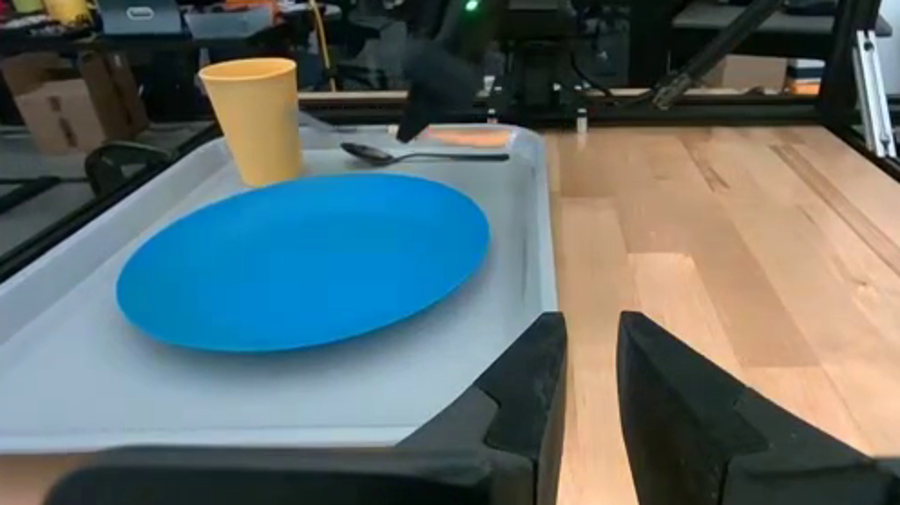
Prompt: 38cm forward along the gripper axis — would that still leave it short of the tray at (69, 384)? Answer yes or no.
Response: No.

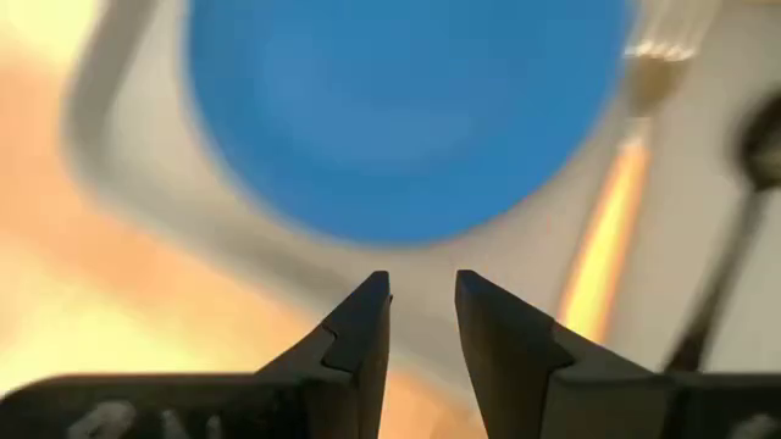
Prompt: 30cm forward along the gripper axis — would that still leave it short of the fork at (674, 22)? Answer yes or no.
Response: No.

